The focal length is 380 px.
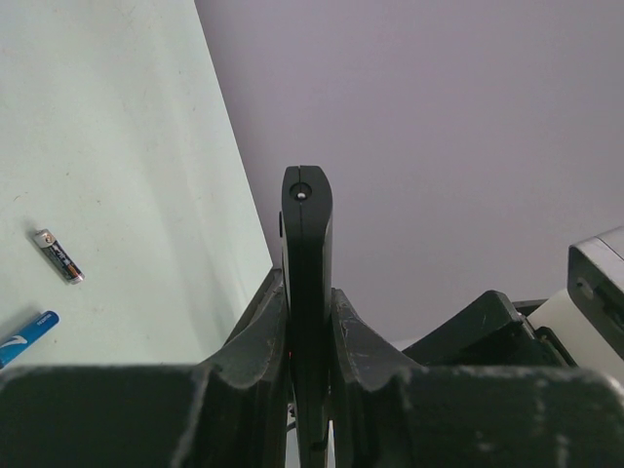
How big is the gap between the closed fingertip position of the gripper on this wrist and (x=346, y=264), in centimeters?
63.5

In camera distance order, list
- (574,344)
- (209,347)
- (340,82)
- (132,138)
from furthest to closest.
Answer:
1. (340,82)
2. (209,347)
3. (132,138)
4. (574,344)

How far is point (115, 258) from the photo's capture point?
318 millimetres

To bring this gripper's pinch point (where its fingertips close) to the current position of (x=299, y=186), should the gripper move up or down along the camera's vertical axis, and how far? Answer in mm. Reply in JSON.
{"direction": "up", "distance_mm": 31}

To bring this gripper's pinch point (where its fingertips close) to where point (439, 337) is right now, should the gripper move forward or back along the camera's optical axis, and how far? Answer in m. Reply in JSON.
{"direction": "forward", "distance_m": 0.050}

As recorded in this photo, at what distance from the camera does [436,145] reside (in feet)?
2.24

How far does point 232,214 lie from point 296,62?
0.30 m

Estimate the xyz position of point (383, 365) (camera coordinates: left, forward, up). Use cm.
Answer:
(-1.4, 7.9, -2.6)

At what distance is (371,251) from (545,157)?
35.2cm

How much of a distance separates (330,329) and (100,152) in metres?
0.30

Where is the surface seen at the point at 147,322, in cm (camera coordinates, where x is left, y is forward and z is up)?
(15.1, 34.2, -7.7)

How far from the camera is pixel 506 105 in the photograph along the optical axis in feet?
2.12

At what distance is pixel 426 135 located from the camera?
0.68m

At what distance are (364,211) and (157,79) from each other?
0.43 meters

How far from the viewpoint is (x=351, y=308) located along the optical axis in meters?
0.12

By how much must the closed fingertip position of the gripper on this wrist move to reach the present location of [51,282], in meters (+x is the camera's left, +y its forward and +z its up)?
(0.177, 0.105, -0.013)

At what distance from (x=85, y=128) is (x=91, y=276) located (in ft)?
0.41

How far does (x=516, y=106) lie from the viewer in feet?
2.12

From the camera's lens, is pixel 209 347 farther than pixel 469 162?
No

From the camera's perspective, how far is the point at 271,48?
667mm

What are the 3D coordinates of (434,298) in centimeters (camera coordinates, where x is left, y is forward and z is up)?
(-24.4, 78.1, -12.7)

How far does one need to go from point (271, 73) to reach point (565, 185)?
1.854 feet

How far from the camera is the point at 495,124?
2.161ft

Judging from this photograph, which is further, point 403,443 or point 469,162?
point 469,162

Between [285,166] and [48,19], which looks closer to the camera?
[48,19]

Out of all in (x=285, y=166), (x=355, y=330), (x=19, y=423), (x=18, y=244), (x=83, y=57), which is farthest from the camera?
(x=285, y=166)

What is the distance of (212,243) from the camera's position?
0.50m
